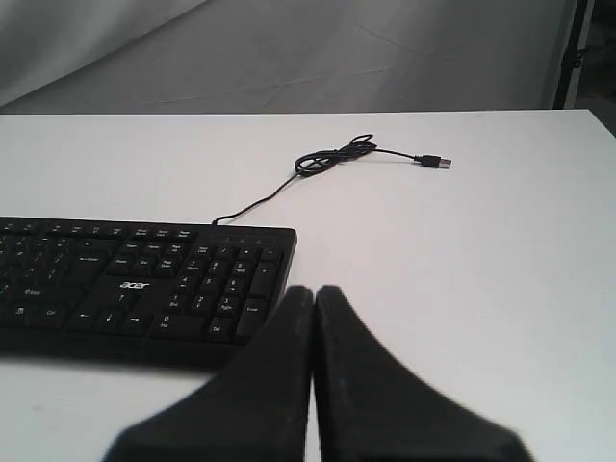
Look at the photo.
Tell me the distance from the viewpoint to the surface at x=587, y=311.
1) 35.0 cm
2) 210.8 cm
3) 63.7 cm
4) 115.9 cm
1
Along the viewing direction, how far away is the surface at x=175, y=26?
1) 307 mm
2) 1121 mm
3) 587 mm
2
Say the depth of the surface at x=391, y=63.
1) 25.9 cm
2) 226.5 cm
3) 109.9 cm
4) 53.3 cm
3
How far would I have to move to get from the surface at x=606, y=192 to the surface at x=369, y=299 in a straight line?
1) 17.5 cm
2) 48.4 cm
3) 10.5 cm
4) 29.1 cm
4
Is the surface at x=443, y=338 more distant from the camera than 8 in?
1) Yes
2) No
1
